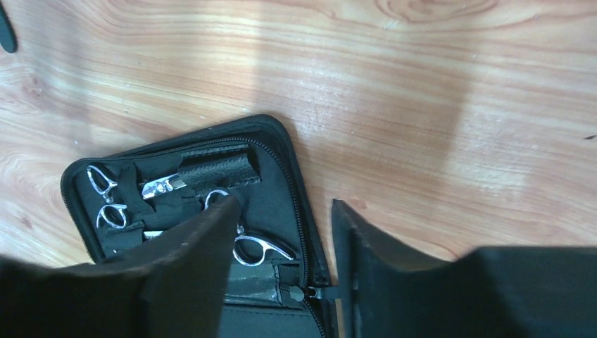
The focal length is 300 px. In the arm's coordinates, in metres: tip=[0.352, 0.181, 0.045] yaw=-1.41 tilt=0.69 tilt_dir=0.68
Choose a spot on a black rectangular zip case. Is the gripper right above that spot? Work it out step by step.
Black rectangular zip case: at (235, 156)
Spot straight below the gripper: (297, 191)
Error right in the picture ≈ -0.037 m
Error up in the picture ≈ 0.017 m
Picture right, in the arm's axes = (cos(yaw), sin(yaw)) = (cos(-1.41), sin(-1.41)) = (0.160, -0.987)
Picture up, in the arm's axes = (-sin(yaw), cos(yaw)) = (0.987, 0.160)
Move = error right · picture right + error up · picture up = -0.037 · (0.160, -0.987) + 0.017 · (0.987, 0.160) = (0.011, 0.039) m
Target = tip + move = (0.352, 0.181) + (0.011, 0.039) = (0.363, 0.220) m
Length of the move = √(0.011² + 0.039²) = 0.041 m
Lined up (within 0.02 m)? 0.041 ≥ 0.02, so no
